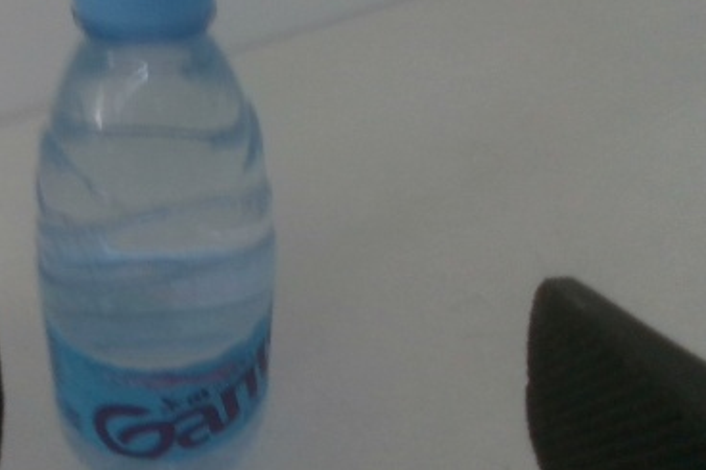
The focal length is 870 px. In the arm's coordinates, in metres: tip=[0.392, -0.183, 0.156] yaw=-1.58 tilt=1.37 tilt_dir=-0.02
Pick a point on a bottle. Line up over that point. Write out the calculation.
Bottle: at (158, 227)
Where the gripper would land: below the picture
Offset right in the picture ~ -0.020 m
Offset up in the picture ~ 0.079 m
Picture right, in the arm's axes = (cos(yaw), sin(yaw)) = (cos(-1.58), sin(-1.58)) = (-0.009, -1.000)
Picture up, in the arm's axes = (-sin(yaw), cos(yaw)) = (1.000, -0.009)
Move = offset right * picture right + offset up * picture up = -0.020 * (-0.009, -1.000) + 0.079 * (1.000, -0.009) = (0.079, 0.019) m
Goal = tip + move = (0.392, -0.183) + (0.079, 0.019) = (0.471, -0.164) m
Length of the move = sqrt(0.079**2 + 0.019**2) = 0.081 m
Lined up already (within 0.02 m)? 0.081 >= 0.02, so no
